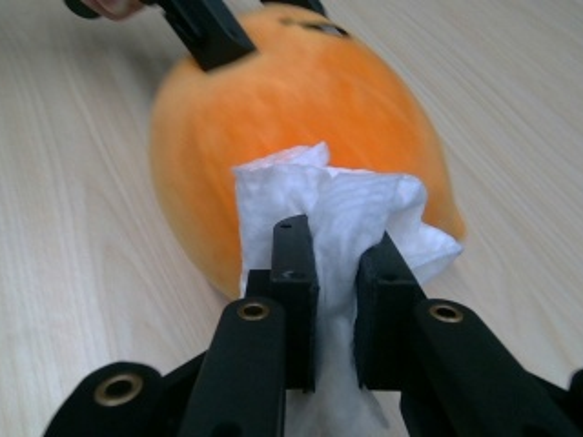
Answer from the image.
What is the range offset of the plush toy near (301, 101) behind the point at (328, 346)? About 32 millimetres.
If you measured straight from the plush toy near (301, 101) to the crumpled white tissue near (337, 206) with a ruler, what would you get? I'd say 41 millimetres.
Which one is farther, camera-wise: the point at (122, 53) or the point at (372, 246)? Looks like the point at (122, 53).
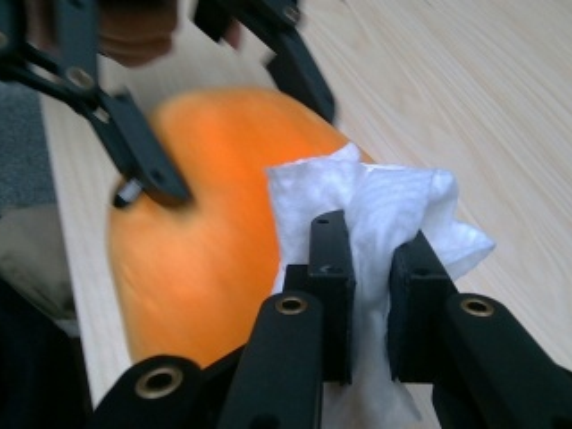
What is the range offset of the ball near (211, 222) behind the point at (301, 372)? About 64 millimetres.
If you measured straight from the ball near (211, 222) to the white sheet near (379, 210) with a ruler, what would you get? I'd say 52 millimetres.
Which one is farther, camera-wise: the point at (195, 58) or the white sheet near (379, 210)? Looks like the point at (195, 58).
